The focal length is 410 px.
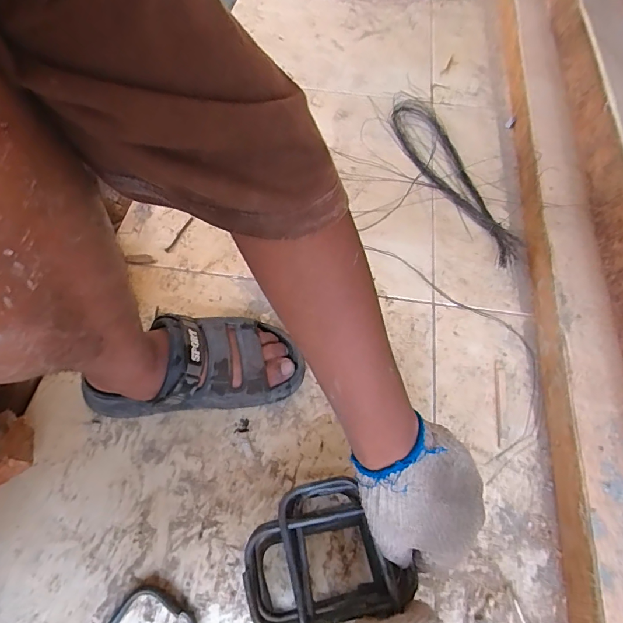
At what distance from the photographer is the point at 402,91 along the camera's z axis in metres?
0.83

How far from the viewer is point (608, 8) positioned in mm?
859

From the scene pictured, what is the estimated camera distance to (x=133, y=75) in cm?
16.2

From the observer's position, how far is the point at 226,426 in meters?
0.50

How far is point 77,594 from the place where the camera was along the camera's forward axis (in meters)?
0.41

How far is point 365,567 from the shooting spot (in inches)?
17.11

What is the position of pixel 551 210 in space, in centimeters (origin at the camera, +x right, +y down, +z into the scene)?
(35.3, -14.8, 60.9)

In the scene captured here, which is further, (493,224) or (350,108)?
(350,108)

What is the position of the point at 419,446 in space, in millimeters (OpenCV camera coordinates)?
(79, 98, 302)

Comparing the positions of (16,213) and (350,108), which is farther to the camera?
(350,108)

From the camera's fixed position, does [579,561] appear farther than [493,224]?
No

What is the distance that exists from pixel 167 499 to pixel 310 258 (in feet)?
1.18

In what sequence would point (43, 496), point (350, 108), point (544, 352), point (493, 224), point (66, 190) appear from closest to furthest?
point (66, 190) → point (43, 496) → point (544, 352) → point (493, 224) → point (350, 108)

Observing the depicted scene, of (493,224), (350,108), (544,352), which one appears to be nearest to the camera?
(544,352)

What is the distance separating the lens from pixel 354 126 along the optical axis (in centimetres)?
76.7

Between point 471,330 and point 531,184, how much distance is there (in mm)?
274

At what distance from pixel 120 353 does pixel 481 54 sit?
1010mm

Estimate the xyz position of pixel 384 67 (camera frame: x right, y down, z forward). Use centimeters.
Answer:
(15.9, -53.4, 90.7)

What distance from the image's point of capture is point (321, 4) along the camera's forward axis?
1.05 m

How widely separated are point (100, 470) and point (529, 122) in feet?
2.84

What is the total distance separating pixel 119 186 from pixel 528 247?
0.59 meters

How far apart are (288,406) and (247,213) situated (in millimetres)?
340

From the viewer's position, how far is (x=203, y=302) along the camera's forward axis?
0.59 m
